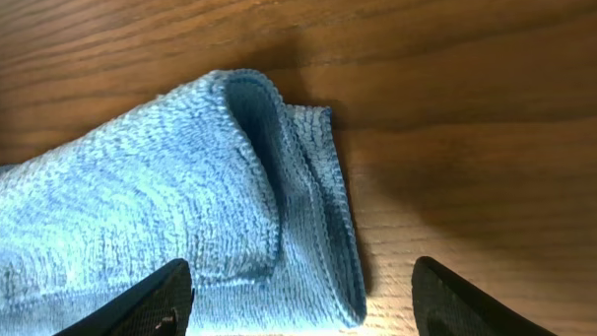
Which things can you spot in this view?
a blue cloth, a wooden surface and two dark gripper tips
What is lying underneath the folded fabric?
a brown wooden surface
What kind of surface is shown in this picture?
It is a dark brown, wood-like surface with visible grain.
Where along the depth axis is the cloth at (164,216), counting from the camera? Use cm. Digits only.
14.8
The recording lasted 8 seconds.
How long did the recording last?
8 seconds
